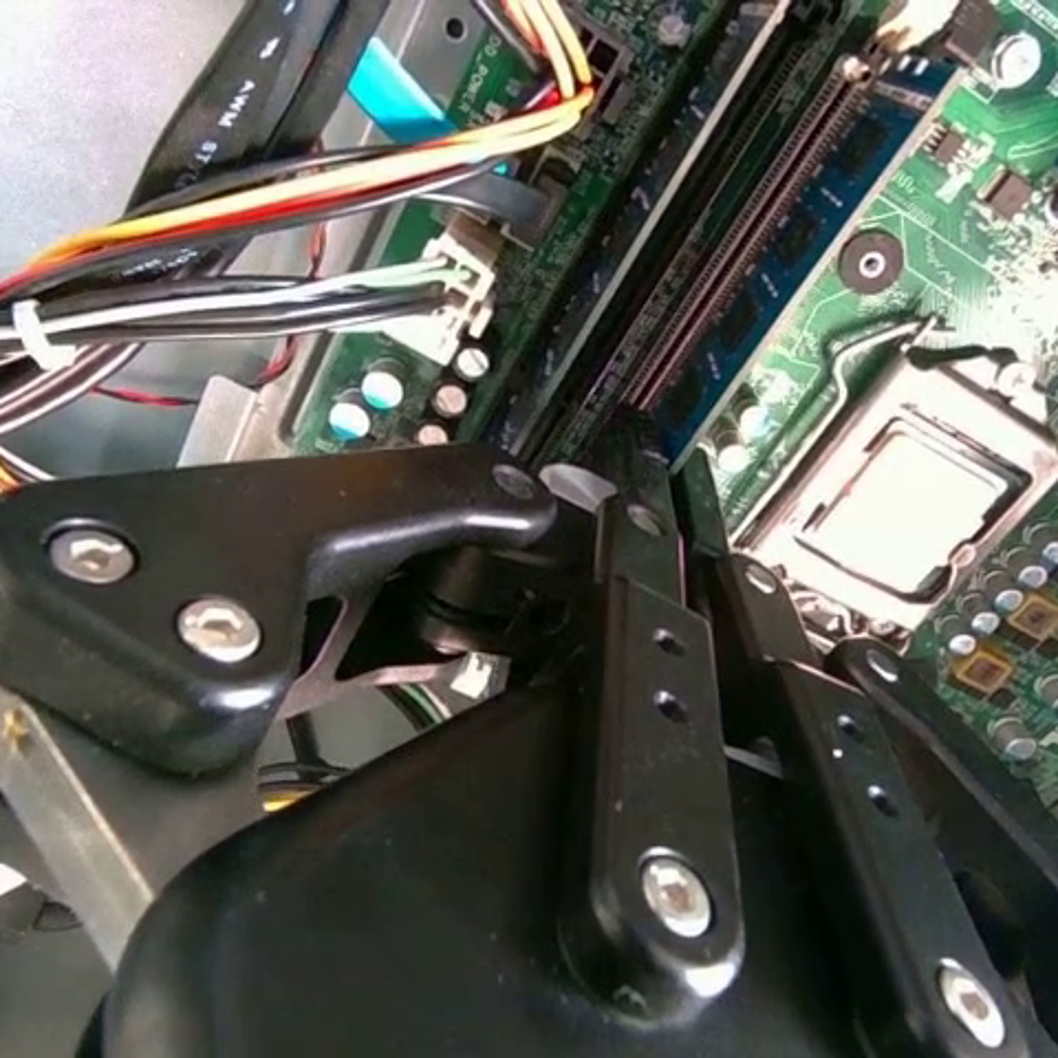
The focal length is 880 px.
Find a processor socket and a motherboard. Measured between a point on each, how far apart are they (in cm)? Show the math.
Processor socket: at (931, 468), depth ≈ 17.8 cm
Motherboard: at (902, 258), depth ≈ 16.1 cm
Offset in the image plane ≈ 4.0 cm
Depth offset = 17.8 - 16.1 = 1.7 cm
Distance = √(offset in the image plane² + depth offset²) = √(4.0² + 1.7²) = 4.3 cm
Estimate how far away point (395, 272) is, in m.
0.131
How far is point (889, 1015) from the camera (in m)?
0.064
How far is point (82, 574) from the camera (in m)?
0.070
